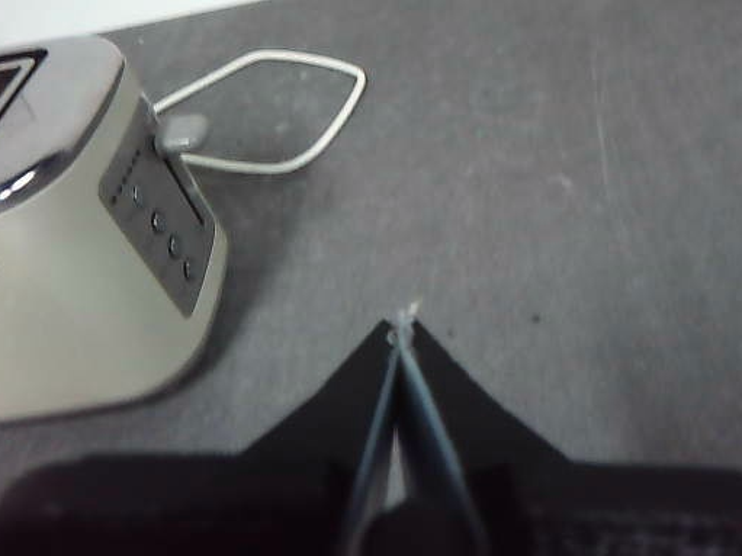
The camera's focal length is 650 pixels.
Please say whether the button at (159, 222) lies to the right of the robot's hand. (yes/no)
no

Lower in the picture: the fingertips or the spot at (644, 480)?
the spot at (644, 480)

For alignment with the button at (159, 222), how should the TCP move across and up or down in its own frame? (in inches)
5.5 in to the left, 2.7 in down

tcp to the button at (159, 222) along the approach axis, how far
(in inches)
8.7 in

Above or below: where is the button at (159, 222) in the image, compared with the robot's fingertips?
above

